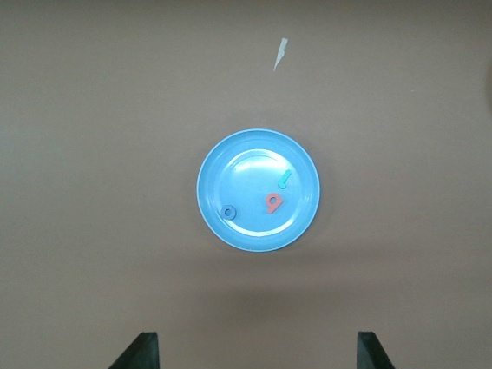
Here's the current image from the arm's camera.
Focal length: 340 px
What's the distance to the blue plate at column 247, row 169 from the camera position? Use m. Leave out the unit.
0.554
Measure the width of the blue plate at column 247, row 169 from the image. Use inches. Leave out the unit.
7.8
